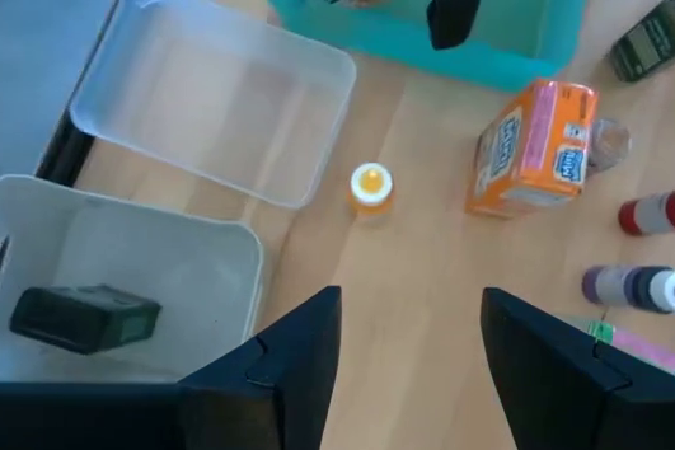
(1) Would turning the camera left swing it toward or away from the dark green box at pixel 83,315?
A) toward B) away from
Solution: A
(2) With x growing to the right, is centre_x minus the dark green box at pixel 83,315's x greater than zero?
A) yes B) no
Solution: A
